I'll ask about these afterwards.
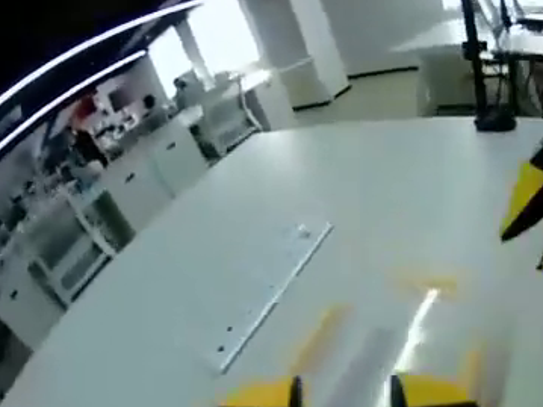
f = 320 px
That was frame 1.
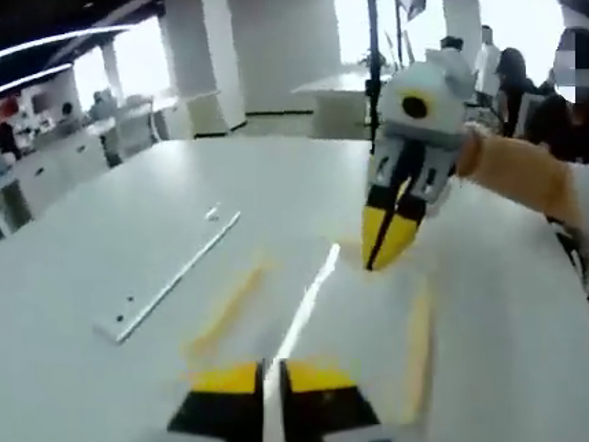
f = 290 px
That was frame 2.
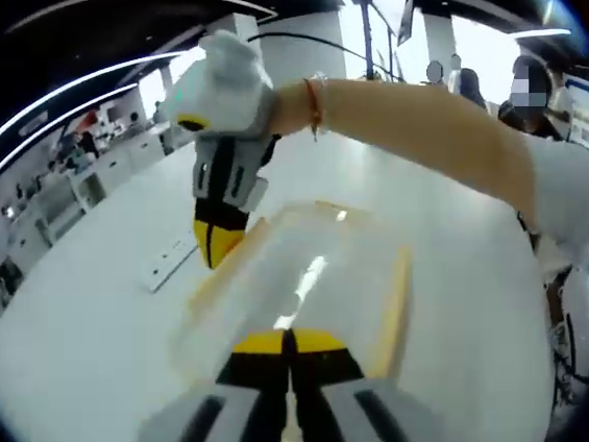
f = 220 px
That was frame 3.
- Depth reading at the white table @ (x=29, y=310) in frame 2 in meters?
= 0.29
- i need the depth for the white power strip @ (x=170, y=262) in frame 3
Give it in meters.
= 0.30
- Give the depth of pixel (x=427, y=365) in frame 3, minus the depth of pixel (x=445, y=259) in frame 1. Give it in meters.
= -0.21
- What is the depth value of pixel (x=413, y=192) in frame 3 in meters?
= 0.38
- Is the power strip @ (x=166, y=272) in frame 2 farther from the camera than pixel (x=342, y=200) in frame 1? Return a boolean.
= False
